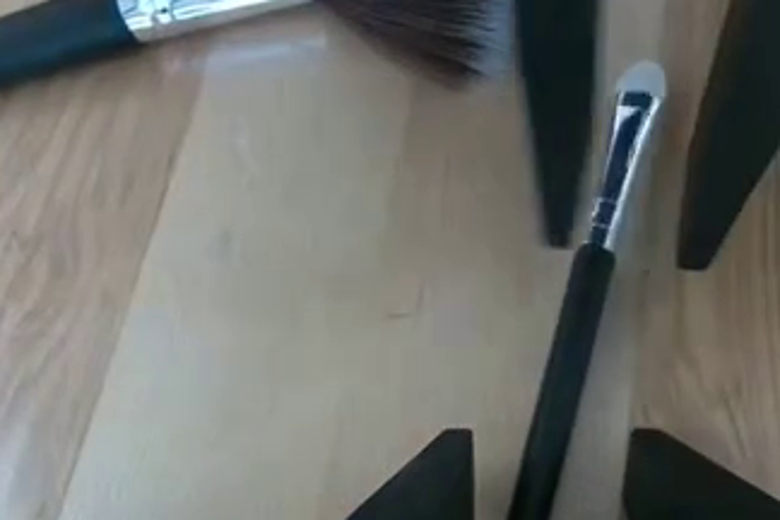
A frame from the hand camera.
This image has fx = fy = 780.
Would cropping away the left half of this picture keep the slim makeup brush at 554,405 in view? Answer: yes
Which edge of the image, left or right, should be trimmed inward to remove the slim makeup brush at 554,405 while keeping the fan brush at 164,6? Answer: right
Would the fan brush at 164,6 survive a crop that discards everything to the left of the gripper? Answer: no
